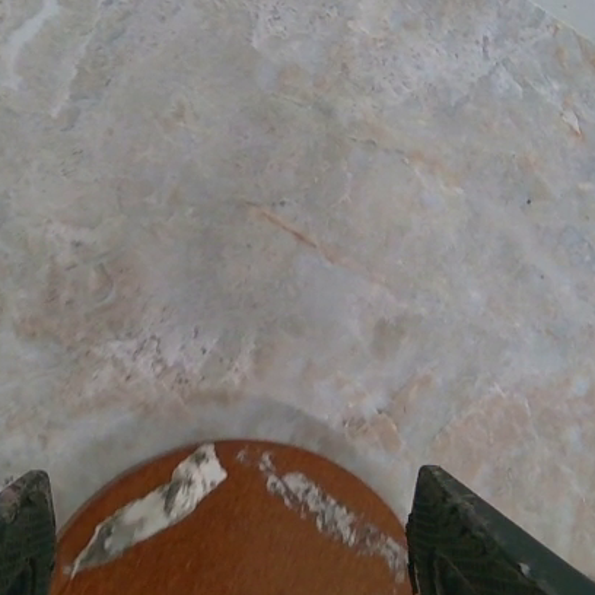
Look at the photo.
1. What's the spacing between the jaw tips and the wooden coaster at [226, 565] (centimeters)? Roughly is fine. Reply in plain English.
About 5 cm straight-line.
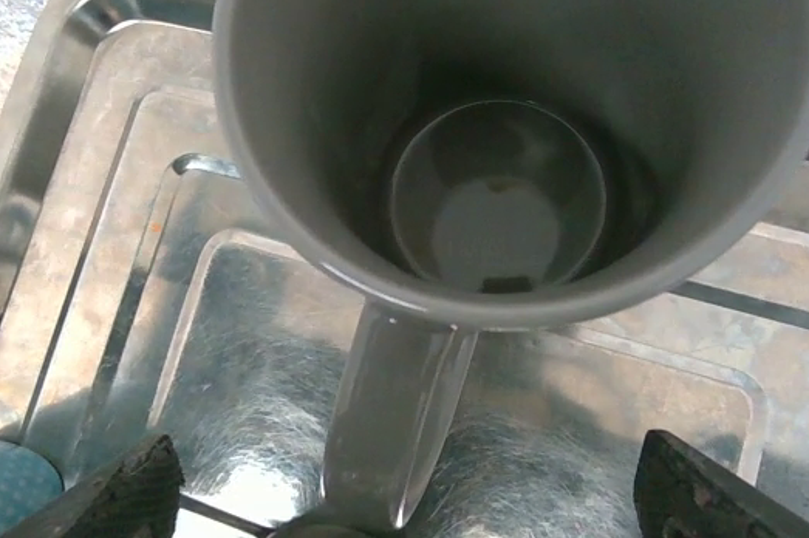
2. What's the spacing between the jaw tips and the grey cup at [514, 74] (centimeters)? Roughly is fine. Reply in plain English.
About 11 cm straight-line.
